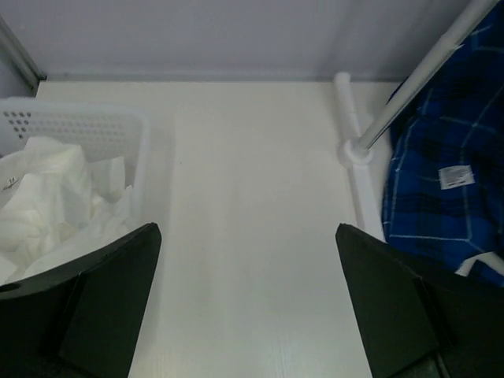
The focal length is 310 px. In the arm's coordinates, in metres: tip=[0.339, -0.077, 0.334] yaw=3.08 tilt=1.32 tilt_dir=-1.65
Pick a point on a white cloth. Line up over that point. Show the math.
White cloth: at (57, 216)
Spot straight below the gripper: (229, 304)
Offset right in the picture ≈ -0.206 m
Offset up in the picture ≈ 0.079 m
Picture right, in the arm's axes = (cos(yaw), sin(yaw)) = (cos(3.08), sin(3.08)) = (-0.998, 0.062)
Picture up, in the arm's axes = (-sin(yaw), cos(yaw)) = (-0.062, -0.998)
Move = offset right · picture right + offset up · picture up = -0.206 · (-0.998, 0.062) + 0.079 · (-0.062, -0.998) = (0.201, -0.092) m
Goal = tip + move = (0.339, -0.077) + (0.201, -0.092) = (0.540, -0.169) m
Length of the move = √(0.201² + (-0.092)²) = 0.221 m
Lined up before the move (within 0.02 m)? 0.221 ≥ 0.02, so no
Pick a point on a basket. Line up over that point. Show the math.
Basket: at (109, 131)
Spot straight below the gripper: (229, 304)
Offset right in the picture ≈ -0.196 m
Offset up in the picture ≈ 0.236 m
Picture right, in the arm's axes = (cos(yaw), sin(yaw)) = (cos(3.08), sin(3.08)) = (-0.998, 0.062)
Picture up, in the arm's axes = (-sin(yaw), cos(yaw)) = (-0.062, -0.998)
Move = offset right · picture right + offset up · picture up = -0.196 · (-0.998, 0.062) + 0.236 · (-0.062, -0.998) = (0.181, -0.248) m
Goal = tip + move = (0.339, -0.077) + (0.181, -0.248) = (0.520, -0.325) m
Length of the move = √(0.181² + (-0.248)²) = 0.307 m
Lined up before the move (within 0.02 m)? 0.307 ≥ 0.02, so no
